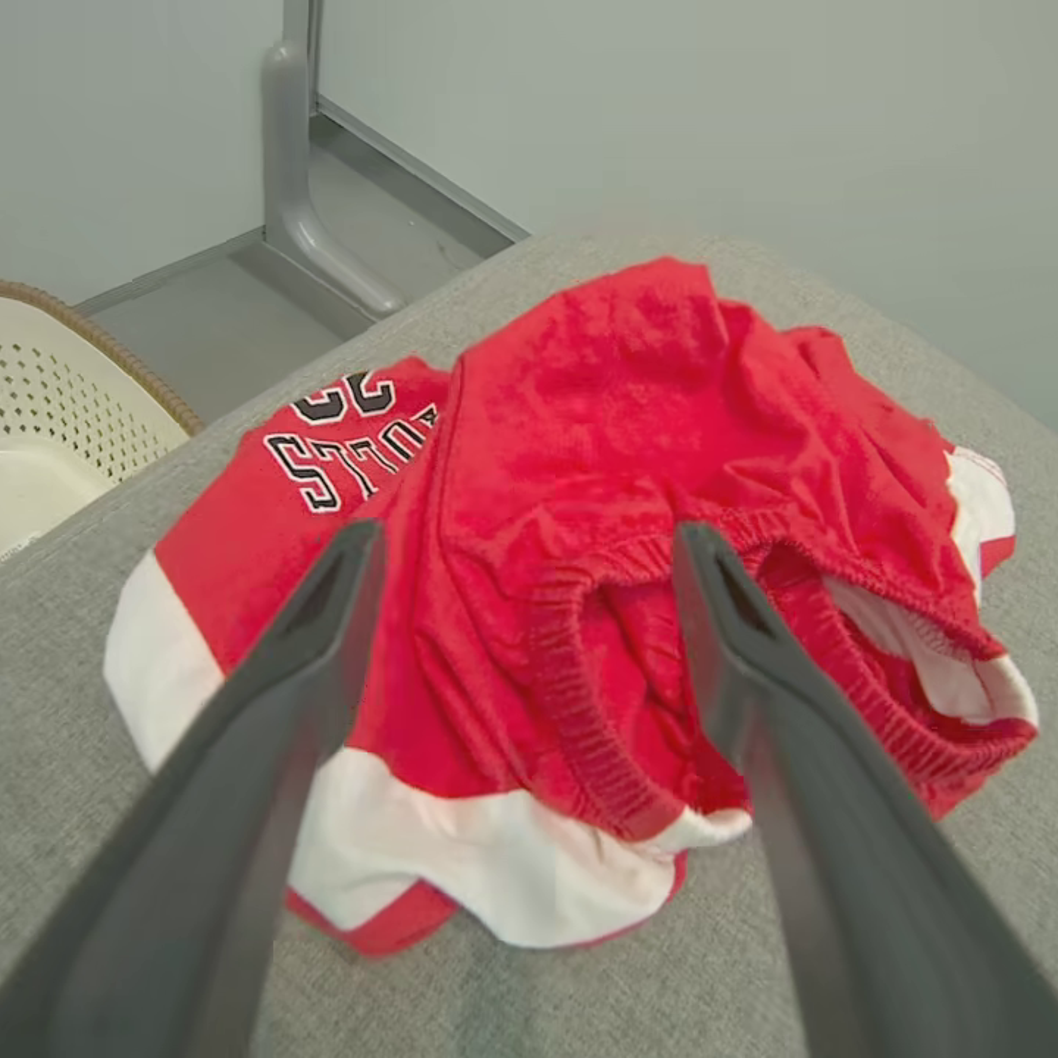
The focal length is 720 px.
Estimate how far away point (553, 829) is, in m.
0.154
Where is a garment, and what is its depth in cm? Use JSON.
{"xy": [525, 788], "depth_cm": 15.5}
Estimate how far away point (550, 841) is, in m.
0.152
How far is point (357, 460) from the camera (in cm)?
20.0
